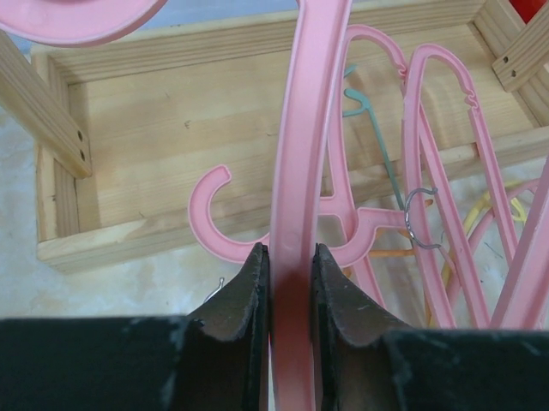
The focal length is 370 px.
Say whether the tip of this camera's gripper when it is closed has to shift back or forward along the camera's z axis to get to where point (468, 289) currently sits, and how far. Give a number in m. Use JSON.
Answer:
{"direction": "forward", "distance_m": 0.142}

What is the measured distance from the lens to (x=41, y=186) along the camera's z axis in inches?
12.84

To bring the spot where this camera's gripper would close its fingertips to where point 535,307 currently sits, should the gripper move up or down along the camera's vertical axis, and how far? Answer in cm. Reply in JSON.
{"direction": "down", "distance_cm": 1.8}

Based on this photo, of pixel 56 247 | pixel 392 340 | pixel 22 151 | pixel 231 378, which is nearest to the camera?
pixel 392 340

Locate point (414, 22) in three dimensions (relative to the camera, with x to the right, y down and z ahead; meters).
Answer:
(0.186, -0.243, 0.478)

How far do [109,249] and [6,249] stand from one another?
116mm

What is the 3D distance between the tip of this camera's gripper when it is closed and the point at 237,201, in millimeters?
187

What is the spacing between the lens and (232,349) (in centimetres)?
6.4

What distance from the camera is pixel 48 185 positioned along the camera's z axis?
327mm

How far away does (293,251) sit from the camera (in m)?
0.121

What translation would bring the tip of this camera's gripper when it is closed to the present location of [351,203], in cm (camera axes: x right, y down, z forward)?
(5.5, -2.1, 14.9)

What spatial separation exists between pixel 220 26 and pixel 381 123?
215 mm

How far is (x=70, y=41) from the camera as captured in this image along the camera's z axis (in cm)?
11.2

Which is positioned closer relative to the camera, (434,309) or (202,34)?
(434,309)

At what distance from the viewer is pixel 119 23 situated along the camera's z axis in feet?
0.359

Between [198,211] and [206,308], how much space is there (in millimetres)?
184

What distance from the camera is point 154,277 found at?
0.351 meters

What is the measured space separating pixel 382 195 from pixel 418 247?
101 millimetres

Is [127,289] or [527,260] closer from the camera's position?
[527,260]

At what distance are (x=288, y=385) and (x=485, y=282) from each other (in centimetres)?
32.1

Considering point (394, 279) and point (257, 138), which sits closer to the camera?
point (394, 279)

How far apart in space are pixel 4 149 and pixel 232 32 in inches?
10.77

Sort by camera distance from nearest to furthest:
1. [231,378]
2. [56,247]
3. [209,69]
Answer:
[231,378] < [56,247] < [209,69]

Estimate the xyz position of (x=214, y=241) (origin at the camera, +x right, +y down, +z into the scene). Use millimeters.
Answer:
(-41, 25, 259)

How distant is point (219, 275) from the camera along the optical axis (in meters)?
0.355

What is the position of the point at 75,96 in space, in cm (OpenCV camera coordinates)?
(-22.2, -12.2, 42.3)

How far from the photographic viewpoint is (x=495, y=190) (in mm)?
341
